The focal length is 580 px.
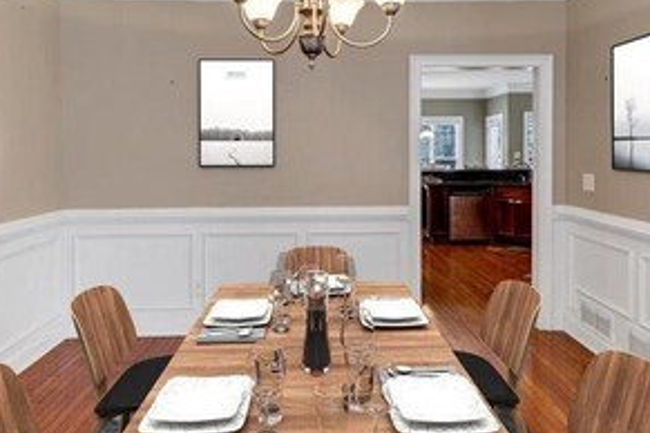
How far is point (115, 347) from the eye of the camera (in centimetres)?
245

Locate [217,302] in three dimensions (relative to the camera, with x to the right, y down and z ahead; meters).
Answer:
(-0.47, 0.36, 2.60)

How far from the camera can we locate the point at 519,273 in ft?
21.8

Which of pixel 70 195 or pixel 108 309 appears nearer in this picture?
pixel 108 309

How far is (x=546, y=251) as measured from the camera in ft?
15.0

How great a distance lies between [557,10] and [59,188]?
4.02 meters

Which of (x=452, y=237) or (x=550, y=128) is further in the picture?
(x=452, y=237)

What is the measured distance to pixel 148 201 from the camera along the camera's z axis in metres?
4.44

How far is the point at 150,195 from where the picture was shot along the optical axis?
14.5ft

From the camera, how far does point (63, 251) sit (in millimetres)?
4403

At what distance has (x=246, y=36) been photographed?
14.0 ft

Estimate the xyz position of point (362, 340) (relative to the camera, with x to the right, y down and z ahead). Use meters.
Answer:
(0.13, 0.41, 2.05)

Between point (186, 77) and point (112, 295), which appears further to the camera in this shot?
point (186, 77)

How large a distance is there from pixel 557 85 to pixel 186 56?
9.37 ft

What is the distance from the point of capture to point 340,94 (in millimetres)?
4403

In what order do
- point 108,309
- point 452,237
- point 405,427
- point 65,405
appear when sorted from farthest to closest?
point 452,237 → point 65,405 → point 108,309 → point 405,427

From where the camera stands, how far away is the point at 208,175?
444 cm

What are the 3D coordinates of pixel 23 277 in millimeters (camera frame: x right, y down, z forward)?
(-1958, 374, 3872)

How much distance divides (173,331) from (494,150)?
916 cm

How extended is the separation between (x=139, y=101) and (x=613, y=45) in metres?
3.37

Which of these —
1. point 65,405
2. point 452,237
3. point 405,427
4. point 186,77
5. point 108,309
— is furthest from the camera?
point 452,237

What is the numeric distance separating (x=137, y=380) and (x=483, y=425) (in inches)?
63.4

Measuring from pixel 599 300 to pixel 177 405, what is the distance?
3.34m
